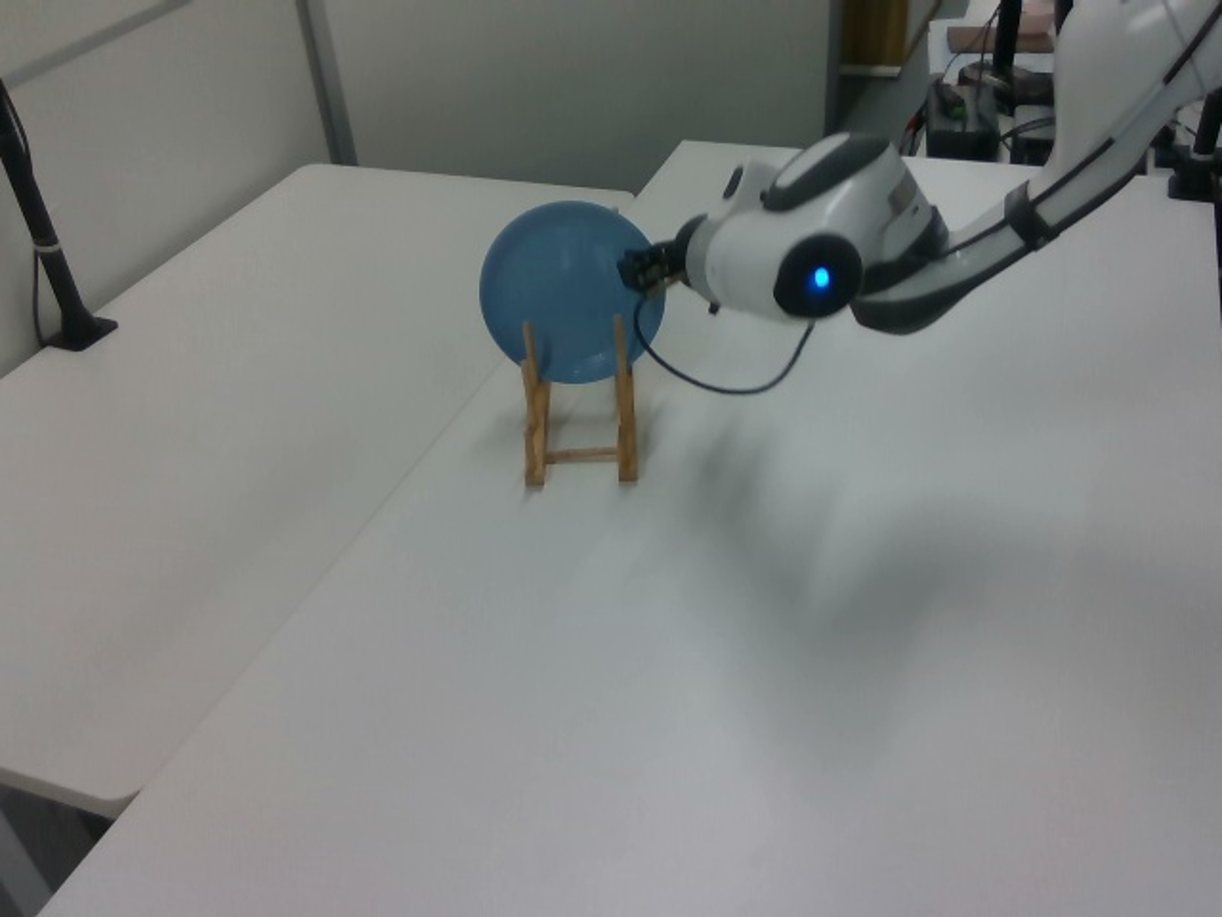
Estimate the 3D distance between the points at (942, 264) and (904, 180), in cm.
7.6
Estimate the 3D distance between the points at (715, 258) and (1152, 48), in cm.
35.6
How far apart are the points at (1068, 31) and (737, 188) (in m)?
0.28
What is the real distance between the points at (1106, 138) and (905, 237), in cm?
16.1
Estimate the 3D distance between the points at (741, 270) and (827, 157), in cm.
11.2
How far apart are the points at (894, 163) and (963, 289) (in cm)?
12.0
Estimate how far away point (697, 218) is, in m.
1.08
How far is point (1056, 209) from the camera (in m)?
0.91
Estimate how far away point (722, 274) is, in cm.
97.4
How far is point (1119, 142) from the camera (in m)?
0.86
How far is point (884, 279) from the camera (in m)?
0.96
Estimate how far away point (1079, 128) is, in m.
0.86
